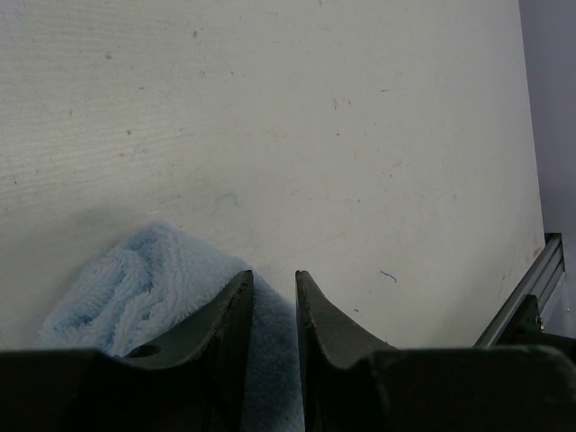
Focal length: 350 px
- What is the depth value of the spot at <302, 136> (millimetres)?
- 213 millimetres
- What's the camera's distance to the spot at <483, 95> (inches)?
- 16.0 inches
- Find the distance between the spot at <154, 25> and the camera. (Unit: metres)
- 0.154 metres
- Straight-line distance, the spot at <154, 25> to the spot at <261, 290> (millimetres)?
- 127 millimetres
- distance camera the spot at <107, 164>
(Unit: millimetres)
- 140 millimetres
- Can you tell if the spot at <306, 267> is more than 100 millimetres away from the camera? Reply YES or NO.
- YES
